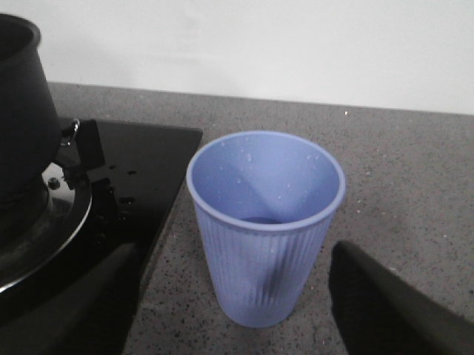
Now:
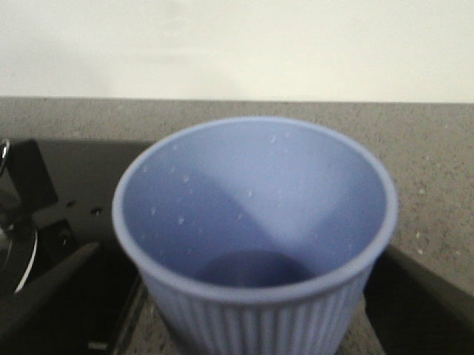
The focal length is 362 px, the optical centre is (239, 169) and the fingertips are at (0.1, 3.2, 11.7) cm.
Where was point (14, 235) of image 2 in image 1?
[76, 185]
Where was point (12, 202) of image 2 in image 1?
[71, 163]
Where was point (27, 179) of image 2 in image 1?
[86, 147]
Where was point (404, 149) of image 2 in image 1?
[361, 142]
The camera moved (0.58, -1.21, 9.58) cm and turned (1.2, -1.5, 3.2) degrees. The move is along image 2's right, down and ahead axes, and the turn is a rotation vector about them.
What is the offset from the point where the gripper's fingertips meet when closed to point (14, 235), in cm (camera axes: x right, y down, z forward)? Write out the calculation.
Same point in image 1: (76, 185)
Lens distortion: small
With the camera's turn undone = (76, 185) rotated by (-1.2, 1.5, -3.2) degrees = (88, 201)
Parallax in x = 88 - 14 = 74 px
Pixels from centre = 88 - 239 = -151 px
Depth = (focal length * move right - pixels from centre * move ahead) / parallax = (362 * 0.58 - (-151) * 9.58) / 74 = (209.96 - (-1446.58)) / 74 = 1656.54 / 74 = 22.4 cm
Right of the camera = (x - centre x) * depth / focal length = (14 - 239) * 22.4 / 362 = -13.9 cm
Down from the camera = (y - centre y) * depth / focal length = (235 - 169) * 22.4 / 362 = 4.1 cm
From the fingertips = (right, down, depth) - fingertips = (-13.9, 4.1, 22.4) - (0.1, 3.2, 11.7) = (-14.0, 0.9, 10.7) cm
Is that point where the fingertips would close? no
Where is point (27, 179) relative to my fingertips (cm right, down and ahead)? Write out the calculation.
Same point in image 1: (86, 147)
Lens distortion: small
With the camera's turn undone = (86, 147) rotated by (-1.2, 1.5, -3.2) degrees = (96, 163)
Parallax in x = 96 - 27 = 69 px
Pixels from centre = 96 - 239 = -143 px
Depth = (focal length * move right - pixels from centre * move ahead) / parallax = (362 * 0.58 - (-143) * 9.58) / 69 = (209.96 - (-1369.94)) / 69 = 1579.9 / 69 = 22.9 cm
Right of the camera = (x - centre x) * depth / focal length = (27 - 239) * 22.9 / 362 = -13.4 cm
Down from the camera = (y - centre y) * depth / focal length = (179 - 169) * 22.9 / 362 = 0.6 cm
From the fingertips = (right, down, depth) - fingertips = (-13.4, 0.6, 22.9) - (0.1, 3.2, 11.7) = (-13.5, -2.6, 11.2) cm
Is that point where the fingertips would close? no
